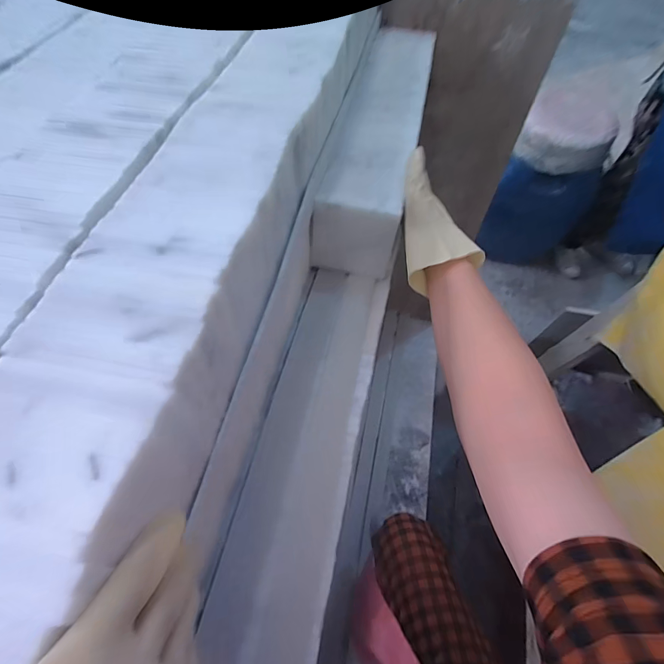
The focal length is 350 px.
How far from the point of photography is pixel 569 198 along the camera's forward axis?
1220mm

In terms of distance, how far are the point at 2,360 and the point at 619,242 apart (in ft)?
5.237

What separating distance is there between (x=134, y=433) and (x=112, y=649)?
8.4 centimetres

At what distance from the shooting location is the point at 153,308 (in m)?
0.204

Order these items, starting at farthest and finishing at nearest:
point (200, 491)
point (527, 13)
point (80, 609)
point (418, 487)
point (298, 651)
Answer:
point (418, 487) → point (527, 13) → point (298, 651) → point (200, 491) → point (80, 609)

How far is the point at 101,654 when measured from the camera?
0.134m

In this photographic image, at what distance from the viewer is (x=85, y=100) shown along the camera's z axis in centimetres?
31.5

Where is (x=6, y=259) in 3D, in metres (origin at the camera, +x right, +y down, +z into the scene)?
(-0.212, -0.047, 0.226)

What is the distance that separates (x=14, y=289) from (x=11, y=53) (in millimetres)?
343

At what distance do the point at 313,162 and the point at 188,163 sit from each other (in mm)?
147

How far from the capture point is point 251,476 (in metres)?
0.340

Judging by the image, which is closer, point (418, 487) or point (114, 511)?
point (114, 511)

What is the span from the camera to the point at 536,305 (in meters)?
1.458

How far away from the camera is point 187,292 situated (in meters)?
0.209

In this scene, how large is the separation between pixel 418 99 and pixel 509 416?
1.518 feet

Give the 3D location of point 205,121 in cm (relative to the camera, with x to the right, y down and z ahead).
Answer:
(-11.0, -18.3, 30.1)

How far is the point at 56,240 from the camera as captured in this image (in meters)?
0.232

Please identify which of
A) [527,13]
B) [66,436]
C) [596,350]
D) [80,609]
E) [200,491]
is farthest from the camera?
[596,350]

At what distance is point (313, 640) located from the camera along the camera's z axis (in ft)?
0.934

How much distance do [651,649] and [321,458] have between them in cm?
25.6

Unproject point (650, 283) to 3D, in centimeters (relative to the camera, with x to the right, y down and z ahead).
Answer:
(57.3, -8.8, 62.1)

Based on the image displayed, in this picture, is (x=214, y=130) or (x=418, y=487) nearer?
(x=214, y=130)

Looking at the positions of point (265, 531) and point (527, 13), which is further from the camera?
point (527, 13)
